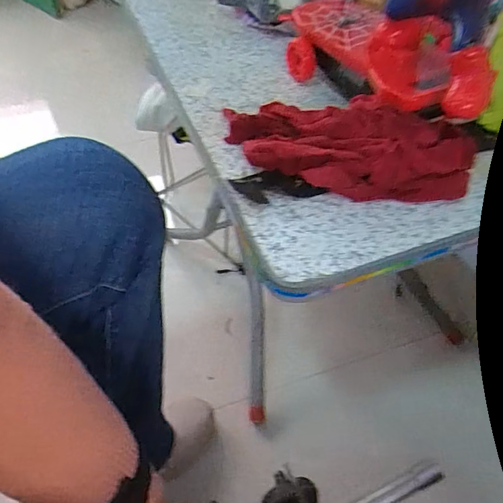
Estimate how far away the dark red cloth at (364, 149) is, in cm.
32.9
